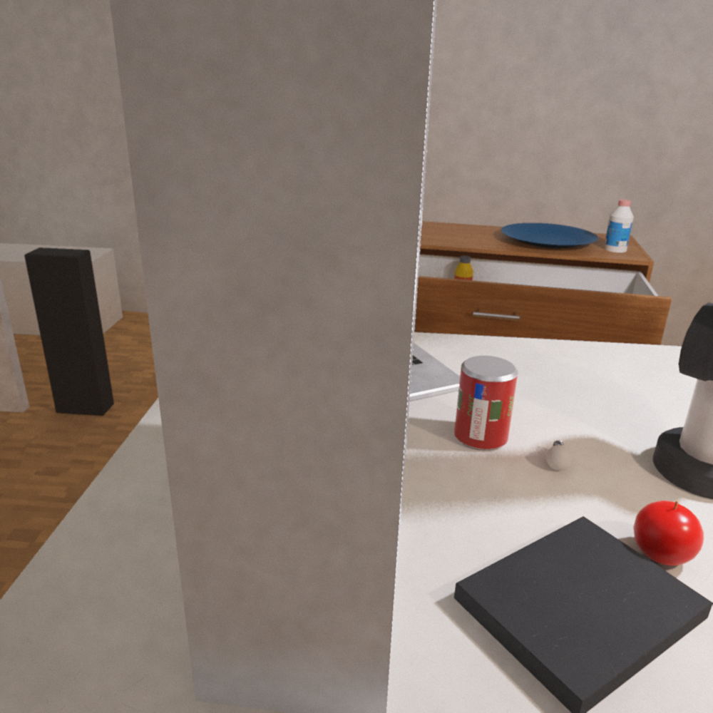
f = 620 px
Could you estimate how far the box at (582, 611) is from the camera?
55.9 centimeters from the camera.
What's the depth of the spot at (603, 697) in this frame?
50.1 centimeters or so.
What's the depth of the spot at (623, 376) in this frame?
It's about 104.9 centimeters away.
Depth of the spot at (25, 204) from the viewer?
It's about 317.6 centimeters away.
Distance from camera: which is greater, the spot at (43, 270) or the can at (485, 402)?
The spot at (43, 270) lies farther out.
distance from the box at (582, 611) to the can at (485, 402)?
Roughly 29.6 centimeters.
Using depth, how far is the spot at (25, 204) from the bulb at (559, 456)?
That's roughly 321.6 centimeters.
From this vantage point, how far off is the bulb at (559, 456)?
Close to 77.7 centimeters.
